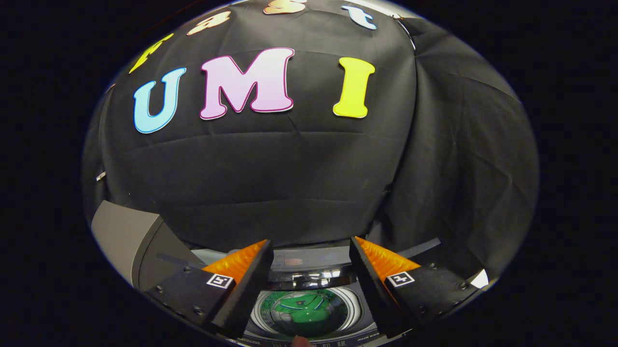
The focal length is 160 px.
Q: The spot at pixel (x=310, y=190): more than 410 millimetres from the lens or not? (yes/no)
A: Yes
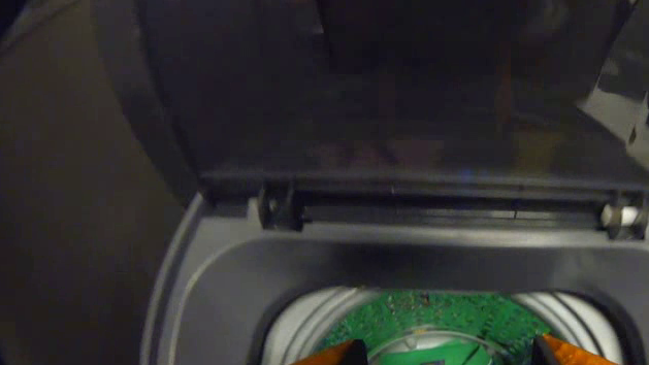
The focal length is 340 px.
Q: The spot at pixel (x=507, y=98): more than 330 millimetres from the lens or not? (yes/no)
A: No
